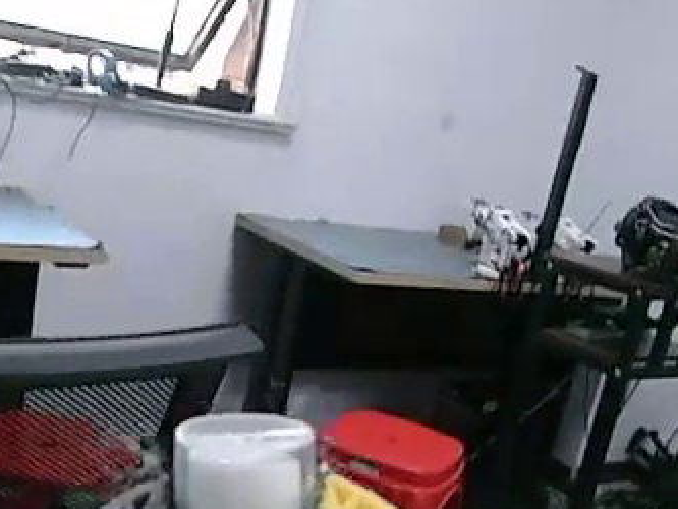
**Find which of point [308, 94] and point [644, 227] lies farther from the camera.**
Point [308, 94].

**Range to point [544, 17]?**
Approx. 8.8 feet.

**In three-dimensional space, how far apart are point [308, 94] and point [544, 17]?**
Approx. 2.5 feet.

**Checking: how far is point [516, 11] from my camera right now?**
Approx. 8.6 feet.

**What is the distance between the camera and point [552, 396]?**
Approx. 8.5 feet.

